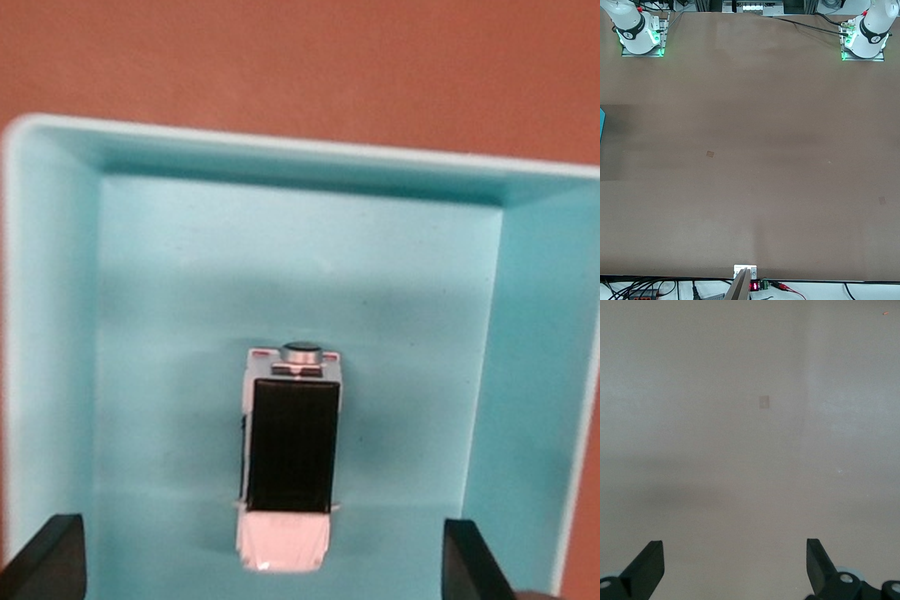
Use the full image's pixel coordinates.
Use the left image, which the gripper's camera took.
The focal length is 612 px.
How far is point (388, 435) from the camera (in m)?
0.360
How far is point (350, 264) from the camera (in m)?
0.340
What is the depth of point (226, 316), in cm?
33.8
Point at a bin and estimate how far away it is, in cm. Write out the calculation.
Position in the image: (50, 342)
Edges: (3, 401), (591, 401)
Size in the image = 591 - 3 = 588 px
Physical size ≈ 24.2 cm
Distance = focal length × physical size / size in the image = 612 × 24.2 / 588 = 25.2 cm
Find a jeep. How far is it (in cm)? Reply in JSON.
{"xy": [292, 462], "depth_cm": 30.1}
